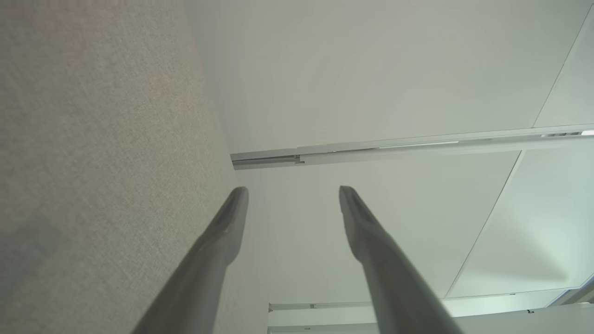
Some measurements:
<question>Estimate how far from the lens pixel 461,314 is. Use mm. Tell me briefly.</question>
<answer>Seen from the camera, pixel 461,314 lies at a depth of 1244mm.</answer>
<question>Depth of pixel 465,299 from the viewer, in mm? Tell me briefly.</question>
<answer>Along the camera's viewing axis, pixel 465,299 is 1205mm out.</answer>
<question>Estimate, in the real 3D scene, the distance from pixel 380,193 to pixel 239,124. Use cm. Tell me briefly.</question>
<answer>The distance separating pixel 380,193 and pixel 239,124 is roughly 54.8cm.</answer>
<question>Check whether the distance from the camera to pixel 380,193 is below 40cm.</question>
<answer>No</answer>
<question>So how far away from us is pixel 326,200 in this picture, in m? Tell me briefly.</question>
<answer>In this image, the depth of pixel 326,200 is roughly 0.852m.</answer>
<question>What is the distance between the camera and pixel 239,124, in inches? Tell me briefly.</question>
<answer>The camera is separated from pixel 239,124 by 26.7in.</answer>
